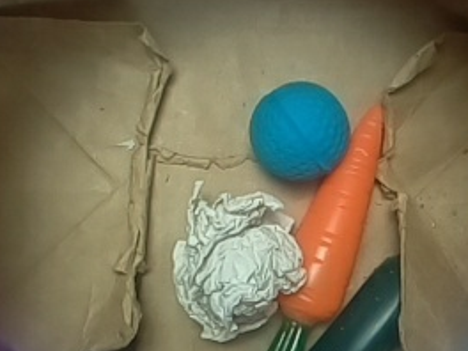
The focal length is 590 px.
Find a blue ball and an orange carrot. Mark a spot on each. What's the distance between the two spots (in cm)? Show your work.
Blue ball: at (302, 128), depth ≈ 22.0 cm
Orange carrot: at (335, 217), depth ≈ 23.2 cm
Offset across the image ≈ 3.7 cm
Depth offset = 23.2 - 22.0 = 1.2 cm
Straight-line distance = √(offset across the image² + depth offset²) = √(3.7² + 1.2²) = 3.9 cm
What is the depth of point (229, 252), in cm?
21.3
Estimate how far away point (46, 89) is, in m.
0.251
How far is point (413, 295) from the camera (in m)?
0.235
